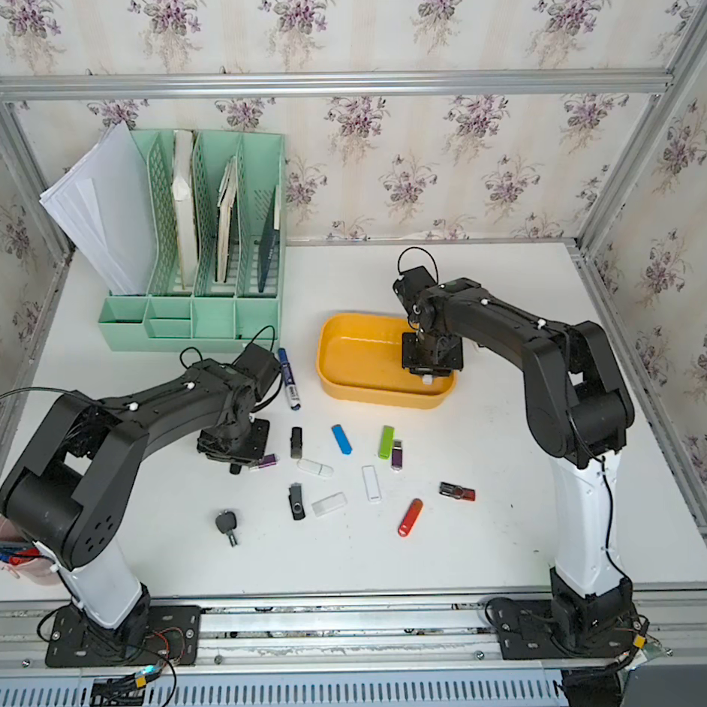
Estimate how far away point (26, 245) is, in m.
1.123
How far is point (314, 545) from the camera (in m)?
0.832
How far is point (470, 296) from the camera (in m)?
0.742
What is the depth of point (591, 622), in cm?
64.8
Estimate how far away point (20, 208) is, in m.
1.100
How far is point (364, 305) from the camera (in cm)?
112.7
